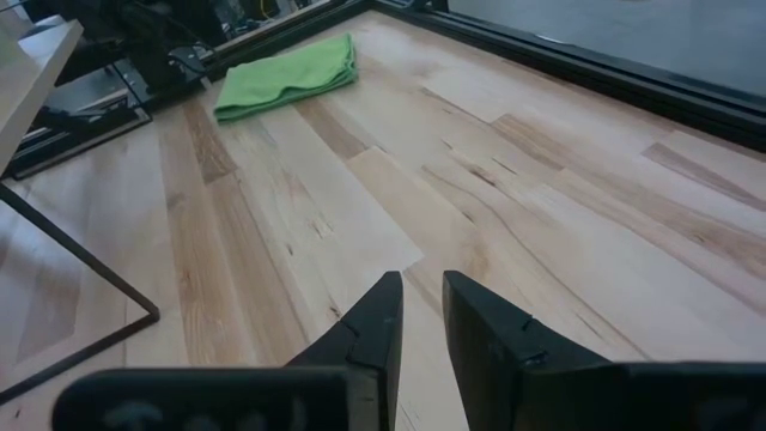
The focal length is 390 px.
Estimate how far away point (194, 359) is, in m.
0.264
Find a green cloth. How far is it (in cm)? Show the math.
Position in the image: (267, 83)
Endpoints: (218, 98), (353, 56)
Span in pixels = sqrt((353 - 218)^2 + (98 - 56)^2) = 141 px
Physical span: about 19.1 cm
Depth = focal length * physical span / span in pixels = 390 * 19.1 / 141 = 52.8 cm
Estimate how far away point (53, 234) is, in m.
0.231
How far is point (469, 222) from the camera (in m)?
0.287
